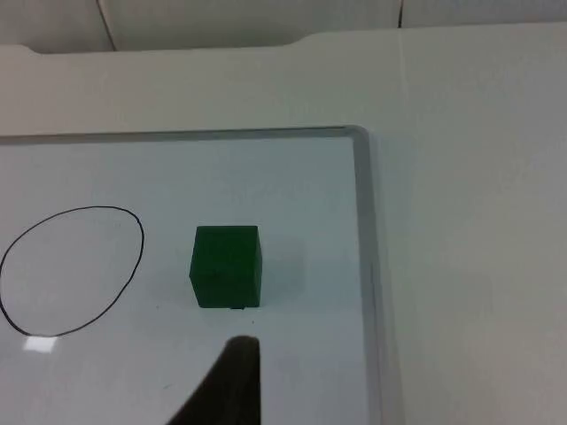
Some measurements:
Is the green cube's width under 11 cm?
yes

What's the camera's distance to the drawn circle? Reply in plain English.
I'd estimate 52.3 cm.

